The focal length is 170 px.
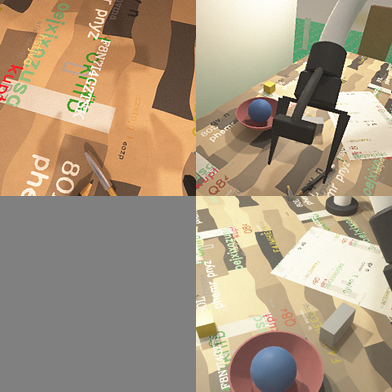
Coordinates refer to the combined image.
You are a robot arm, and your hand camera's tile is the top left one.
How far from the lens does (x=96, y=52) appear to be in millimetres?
225

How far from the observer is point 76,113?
19.5 cm

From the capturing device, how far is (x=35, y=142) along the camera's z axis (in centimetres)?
18.6

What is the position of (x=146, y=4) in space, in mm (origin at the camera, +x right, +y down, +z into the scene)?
(75, -146, 253)

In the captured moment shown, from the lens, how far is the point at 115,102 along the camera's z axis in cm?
19.7

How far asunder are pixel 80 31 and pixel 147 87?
0.125 metres

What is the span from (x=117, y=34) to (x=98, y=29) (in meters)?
0.029

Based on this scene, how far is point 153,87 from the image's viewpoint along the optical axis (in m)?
0.202

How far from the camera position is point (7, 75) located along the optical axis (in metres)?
0.219

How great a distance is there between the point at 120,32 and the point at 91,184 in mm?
197

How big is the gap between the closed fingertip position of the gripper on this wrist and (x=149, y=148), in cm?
11.3

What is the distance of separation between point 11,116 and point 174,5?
0.278m

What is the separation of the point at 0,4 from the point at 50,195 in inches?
11.08

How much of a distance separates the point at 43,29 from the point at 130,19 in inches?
5.06

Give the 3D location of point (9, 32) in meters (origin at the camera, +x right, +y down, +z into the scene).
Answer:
(-0.126, -0.094, 0.246)

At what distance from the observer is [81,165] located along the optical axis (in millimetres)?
174

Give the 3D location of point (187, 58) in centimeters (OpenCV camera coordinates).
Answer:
(12.0, -5.3, 21.4)

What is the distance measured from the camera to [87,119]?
192 mm

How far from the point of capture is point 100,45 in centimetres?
22.9
